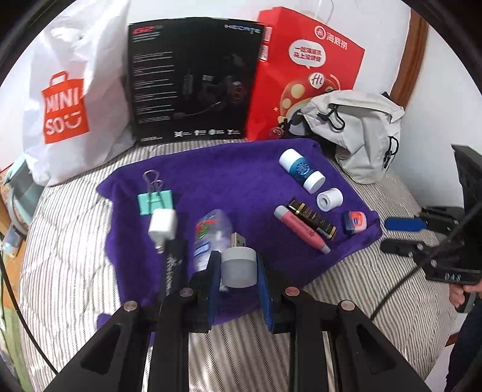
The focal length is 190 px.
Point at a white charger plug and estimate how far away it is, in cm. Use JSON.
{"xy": [163, 225], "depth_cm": 18.0}
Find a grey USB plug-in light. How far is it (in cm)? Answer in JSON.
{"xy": [239, 265], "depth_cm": 10.7}
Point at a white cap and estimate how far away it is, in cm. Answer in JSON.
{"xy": [329, 199], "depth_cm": 24.0}
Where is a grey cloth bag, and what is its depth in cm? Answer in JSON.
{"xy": [361, 133], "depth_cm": 26.1}
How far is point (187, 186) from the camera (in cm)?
25.0
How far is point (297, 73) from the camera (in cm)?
24.2
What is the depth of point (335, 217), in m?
0.253
